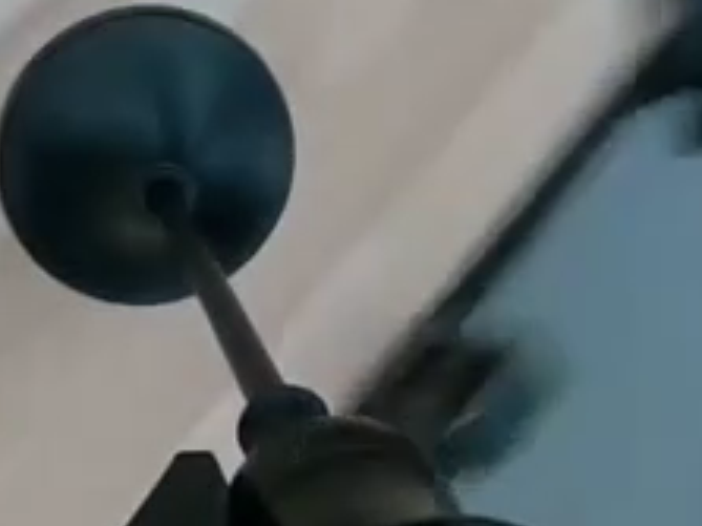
the spot at (687, 303) z distance from camera (centimetres) = 202
the spot at (243, 496) z distance from camera (centimetres) = 10
the spot at (64, 222) z distance from camera (centimetres) = 17
